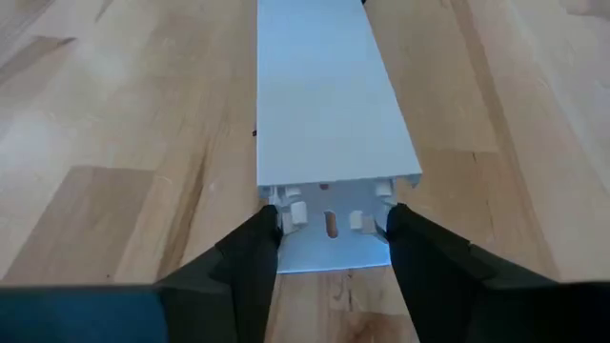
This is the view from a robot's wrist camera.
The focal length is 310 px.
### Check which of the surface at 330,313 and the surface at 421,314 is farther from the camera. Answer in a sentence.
Of the surface at 330,313 and the surface at 421,314, the more remote from the camera is the surface at 330,313.

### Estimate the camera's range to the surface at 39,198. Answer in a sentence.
The surface at 39,198 lies at roughly 143 millimeters from the camera.

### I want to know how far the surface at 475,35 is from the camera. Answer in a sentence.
In camera coordinates, the surface at 475,35 has a depth of 218 millimeters.

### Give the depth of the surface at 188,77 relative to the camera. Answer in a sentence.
The distance between the camera and the surface at 188,77 comes out to 191 millimeters.

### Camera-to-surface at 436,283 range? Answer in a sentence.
The distance between the lens and the surface at 436,283 is 72 millimeters.

